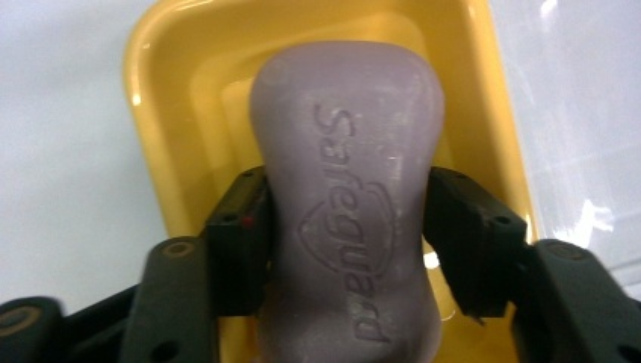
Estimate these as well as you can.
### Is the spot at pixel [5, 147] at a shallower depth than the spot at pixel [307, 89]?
no

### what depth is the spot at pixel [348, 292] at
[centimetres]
approx. 7.1 cm

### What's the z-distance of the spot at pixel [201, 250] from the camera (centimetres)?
approx. 6.7 cm

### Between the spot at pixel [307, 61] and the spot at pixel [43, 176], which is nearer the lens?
the spot at pixel [307, 61]

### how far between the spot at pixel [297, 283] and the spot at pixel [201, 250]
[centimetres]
approx. 2.2 cm

